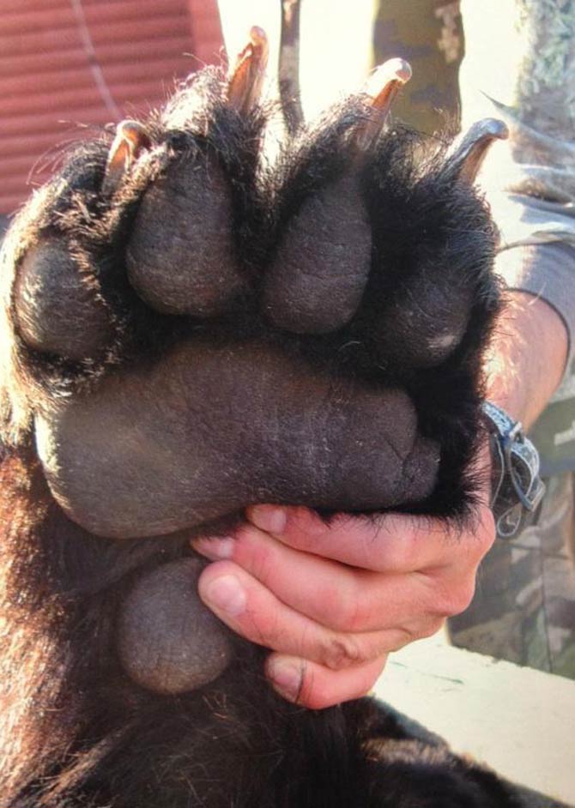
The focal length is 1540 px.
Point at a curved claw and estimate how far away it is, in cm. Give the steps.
Position in the image: (381, 99)
Edge pixels: (360, 149), (398, 58)
Apparent span = sqrt((398 - 360)^2 + (149 - 58)^2) = 99 px
Actual span ≈ 3.0 cm
Distance from the camera = focal length * actual span / apparent span = 1540 * 3.0 / 99 = 46.7 cm
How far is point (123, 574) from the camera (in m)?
0.541
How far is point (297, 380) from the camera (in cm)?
48.8
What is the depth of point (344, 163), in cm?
45.9
